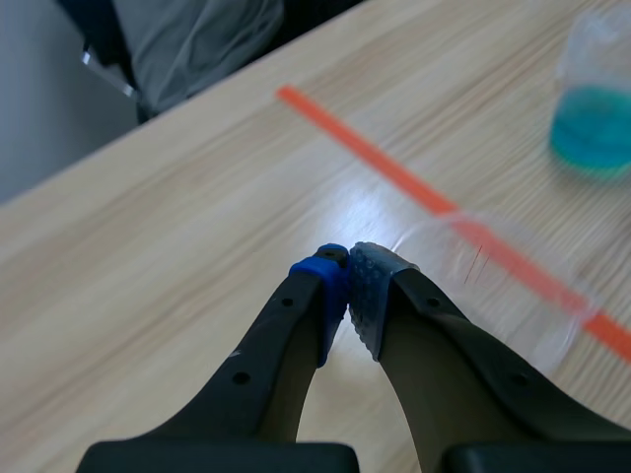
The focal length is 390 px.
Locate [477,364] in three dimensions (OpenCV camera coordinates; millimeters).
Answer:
(27, 20, 64)

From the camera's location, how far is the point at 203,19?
0.62 m

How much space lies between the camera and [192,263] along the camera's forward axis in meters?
0.32

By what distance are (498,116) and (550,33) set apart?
16.0 centimetres

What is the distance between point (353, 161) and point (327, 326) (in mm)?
278

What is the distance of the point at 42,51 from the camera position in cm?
69.9

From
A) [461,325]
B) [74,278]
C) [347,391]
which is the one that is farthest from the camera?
[74,278]

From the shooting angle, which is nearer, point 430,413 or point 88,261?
point 430,413

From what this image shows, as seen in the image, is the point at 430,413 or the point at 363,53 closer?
the point at 430,413

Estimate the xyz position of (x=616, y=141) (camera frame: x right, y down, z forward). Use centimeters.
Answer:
(23.2, -8.1, 29.9)

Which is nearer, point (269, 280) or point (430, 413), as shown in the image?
point (430, 413)

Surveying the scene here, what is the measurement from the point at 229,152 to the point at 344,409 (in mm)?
260

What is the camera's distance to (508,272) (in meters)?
0.29

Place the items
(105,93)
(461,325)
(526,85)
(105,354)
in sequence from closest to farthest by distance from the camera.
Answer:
1. (461,325)
2. (105,354)
3. (526,85)
4. (105,93)

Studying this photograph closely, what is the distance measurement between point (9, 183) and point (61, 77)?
246 millimetres

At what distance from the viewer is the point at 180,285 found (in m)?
0.31

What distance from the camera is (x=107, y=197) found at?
0.36 meters

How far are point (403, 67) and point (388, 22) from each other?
0.308 feet

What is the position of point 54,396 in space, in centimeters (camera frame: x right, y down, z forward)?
(-18.6, 10.7, 27.0)

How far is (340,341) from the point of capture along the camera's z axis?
27.3 centimetres

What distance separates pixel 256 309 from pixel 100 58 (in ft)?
2.19

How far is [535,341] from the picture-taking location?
26.1 cm

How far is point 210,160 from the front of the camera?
37.9 centimetres
